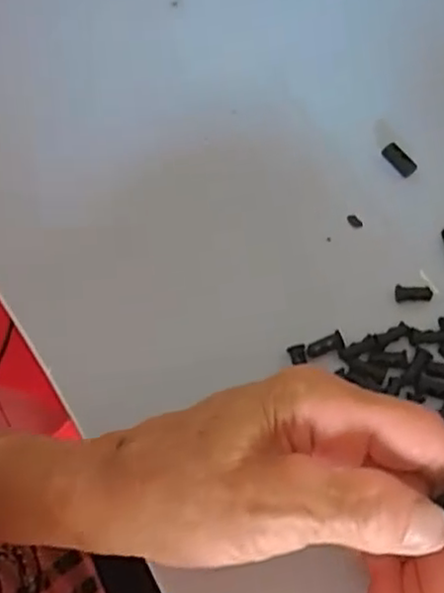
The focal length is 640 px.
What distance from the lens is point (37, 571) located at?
37.5 cm

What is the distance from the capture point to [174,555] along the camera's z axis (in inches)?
8.12

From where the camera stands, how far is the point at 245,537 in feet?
0.646

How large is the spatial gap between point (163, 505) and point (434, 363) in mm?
133

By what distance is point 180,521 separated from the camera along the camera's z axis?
0.202 metres

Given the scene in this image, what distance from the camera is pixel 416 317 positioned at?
287 millimetres

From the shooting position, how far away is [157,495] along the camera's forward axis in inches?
8.18

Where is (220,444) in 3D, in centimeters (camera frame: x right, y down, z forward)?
(0.0, 4.5, 20.7)

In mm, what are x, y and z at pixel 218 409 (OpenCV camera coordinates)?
(0, 36, 217)

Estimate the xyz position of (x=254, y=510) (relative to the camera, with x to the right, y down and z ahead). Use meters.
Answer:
(0.010, 0.061, 0.195)

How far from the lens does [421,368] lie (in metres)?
0.276

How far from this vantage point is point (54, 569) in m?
0.382

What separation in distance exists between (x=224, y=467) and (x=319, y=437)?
0.106 ft

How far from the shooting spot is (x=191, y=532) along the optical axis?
7.91 inches
